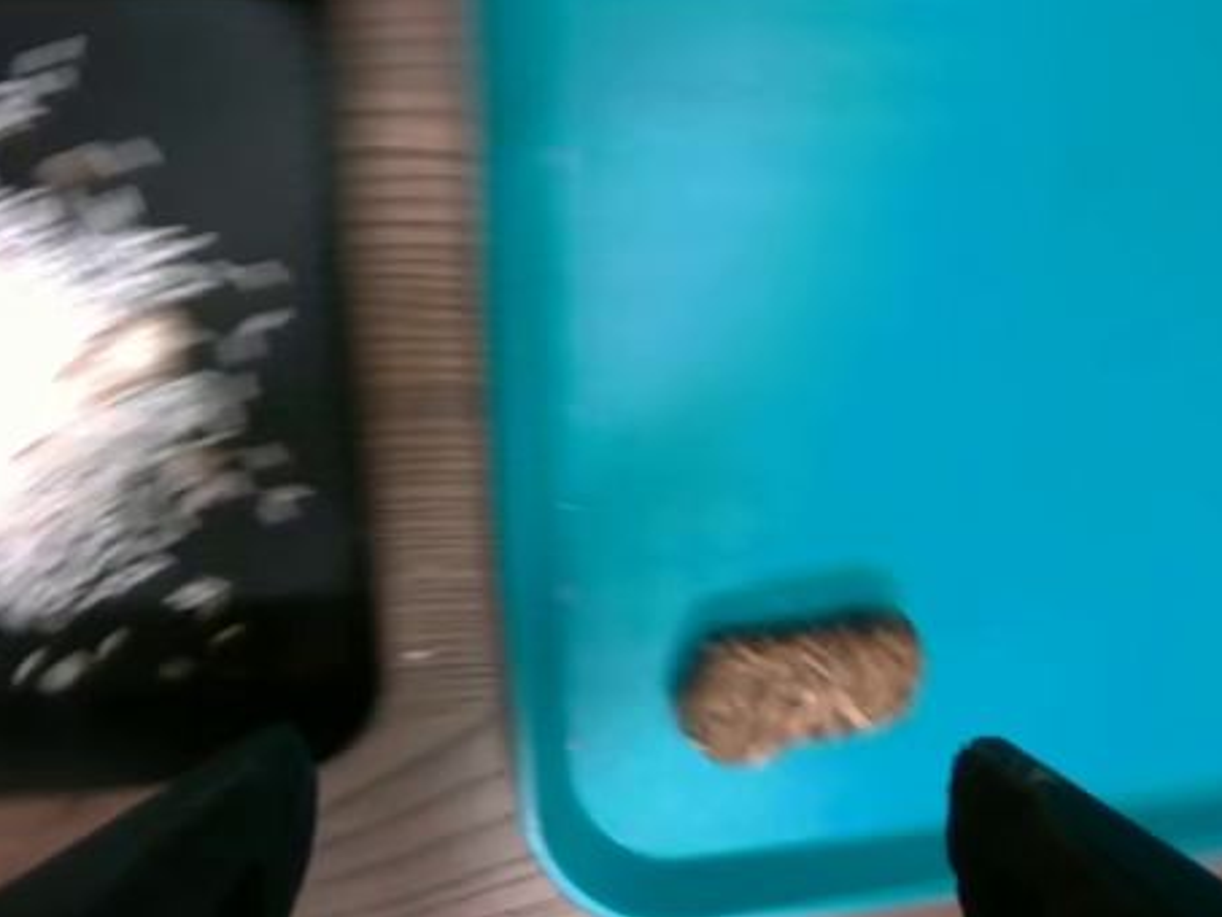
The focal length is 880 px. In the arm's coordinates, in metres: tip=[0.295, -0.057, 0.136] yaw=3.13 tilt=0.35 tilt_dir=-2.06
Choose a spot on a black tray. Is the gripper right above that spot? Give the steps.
Black tray: pixel (206, 82)
Spot straight below the gripper: (543, 515)
Gap right in the picture: about -0.078 m
Gap up in the picture: about 0.104 m
Picture right, in the arm's axes = (cos(yaw), sin(yaw)) = (cos(3.13), sin(3.13)) = (-1.000, 0.012)
Picture up, in the arm's axes = (-sin(yaw), cos(yaw)) = (-0.012, -1.000)
Move = gap right * picture right + gap up * picture up = -0.078 * (-1.000, 0.012) + 0.104 * (-0.012, -1.000) = (0.077, -0.105) m
New position = tip + move = (0.295, -0.057) + (0.077, -0.105) = (0.372, -0.162) m
Distance to move = sqrt(0.077^2 + (-0.105)^2) = 0.130 m
Lined up (within 0.02 m)? 0.130 >= 0.02, so no
